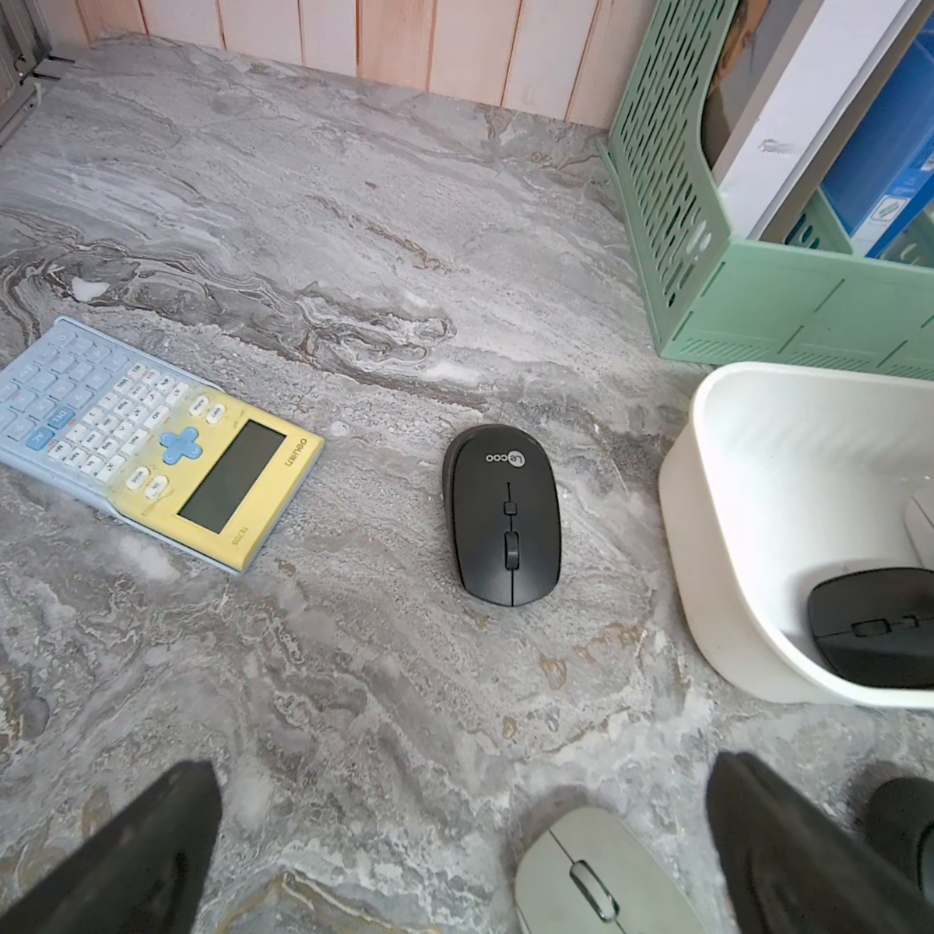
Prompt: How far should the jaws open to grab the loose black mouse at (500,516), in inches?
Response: 2.2

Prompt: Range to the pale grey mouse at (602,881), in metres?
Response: 0.192

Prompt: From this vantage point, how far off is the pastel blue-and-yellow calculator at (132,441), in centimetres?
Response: 25.7

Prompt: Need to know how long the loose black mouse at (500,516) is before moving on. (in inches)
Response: 3.5

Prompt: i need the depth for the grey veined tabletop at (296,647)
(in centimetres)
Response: 23.9

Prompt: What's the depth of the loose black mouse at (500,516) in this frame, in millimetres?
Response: 257

